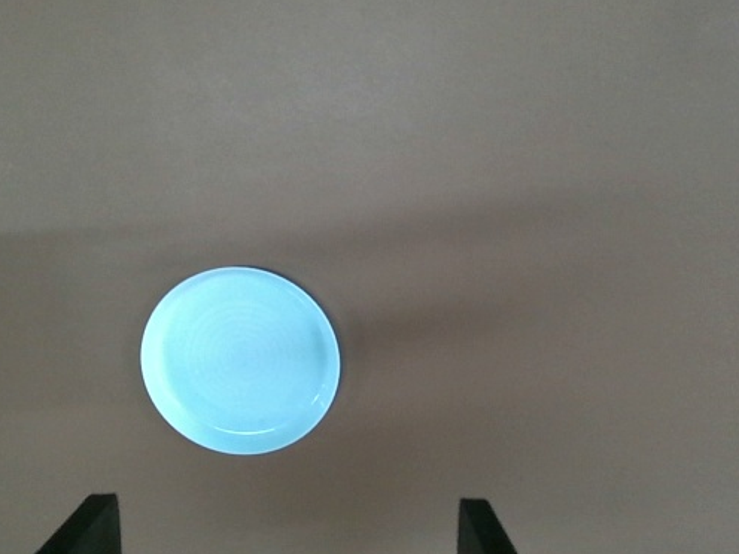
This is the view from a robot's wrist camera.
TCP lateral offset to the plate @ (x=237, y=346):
7.6 cm to the left
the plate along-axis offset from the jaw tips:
38.3 cm
